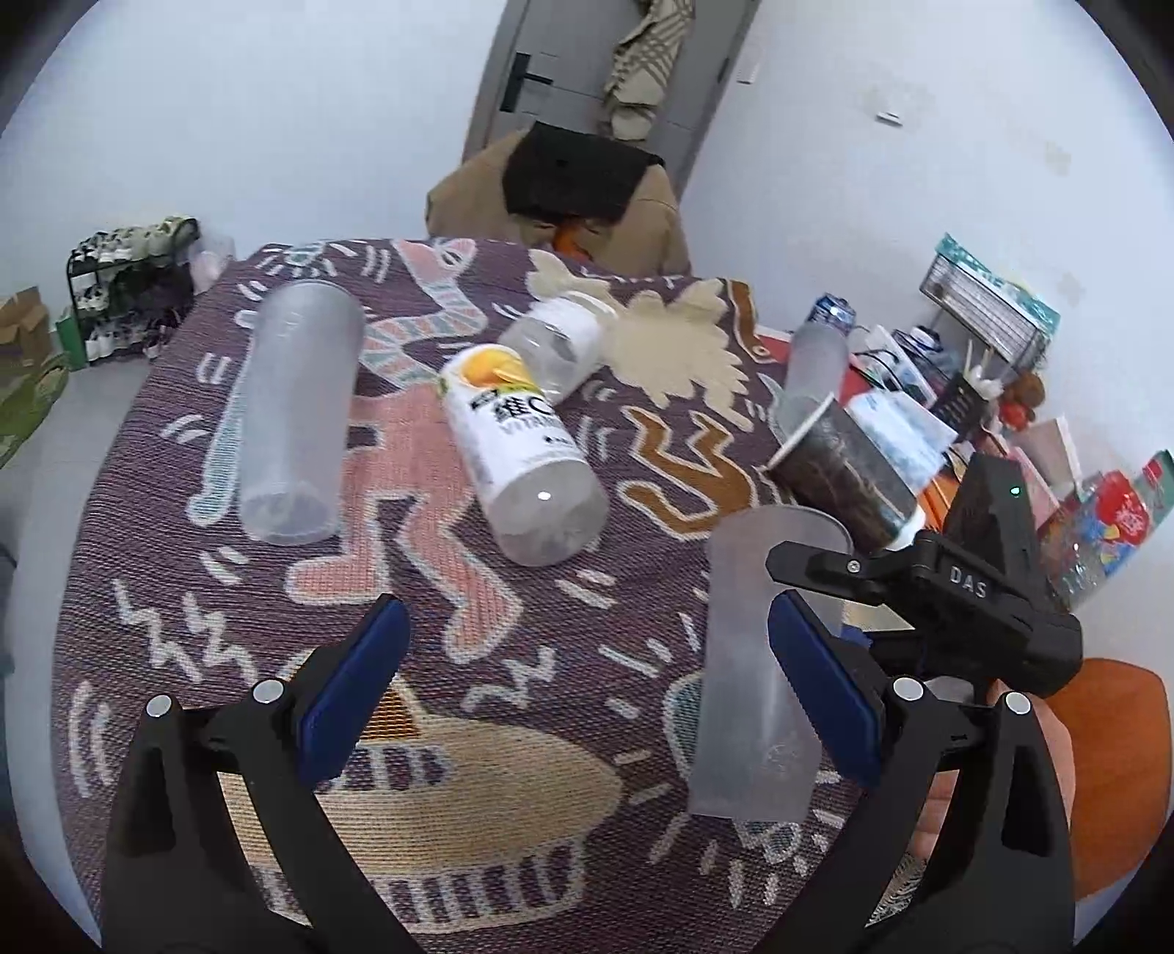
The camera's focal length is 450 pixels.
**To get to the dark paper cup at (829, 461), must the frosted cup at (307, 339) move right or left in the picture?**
right

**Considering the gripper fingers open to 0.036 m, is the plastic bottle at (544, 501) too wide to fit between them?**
yes

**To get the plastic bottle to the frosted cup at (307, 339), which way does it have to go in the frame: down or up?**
up

